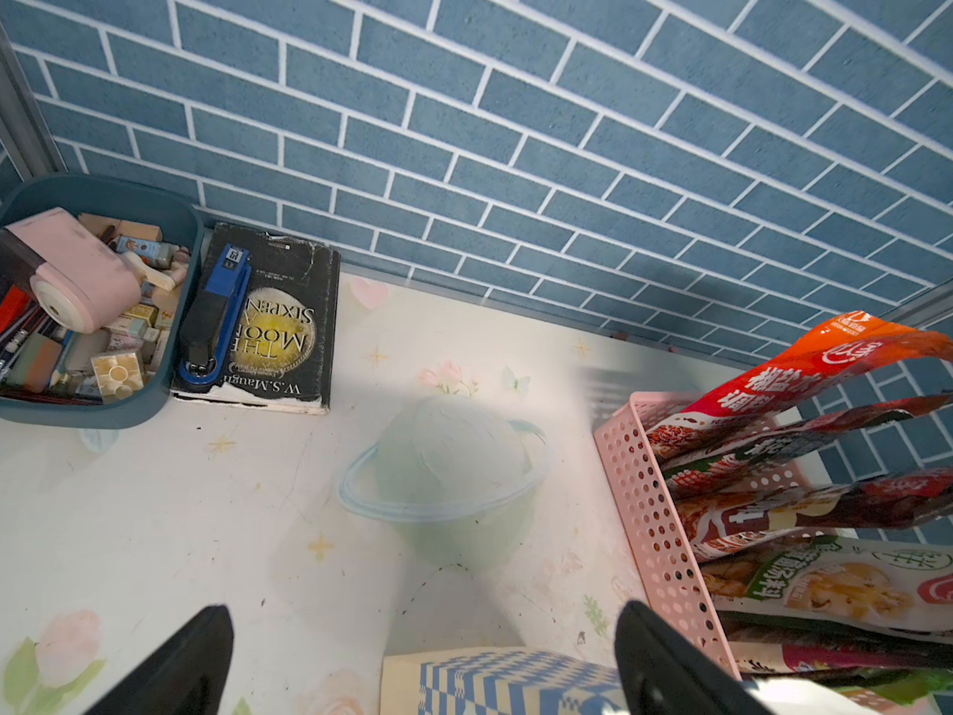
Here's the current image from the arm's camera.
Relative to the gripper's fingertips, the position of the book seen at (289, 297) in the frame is higher.
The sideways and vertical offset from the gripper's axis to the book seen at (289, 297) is 0.16 meters to the left and 0.04 meters down.
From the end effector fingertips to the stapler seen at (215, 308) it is 0.36 meters.
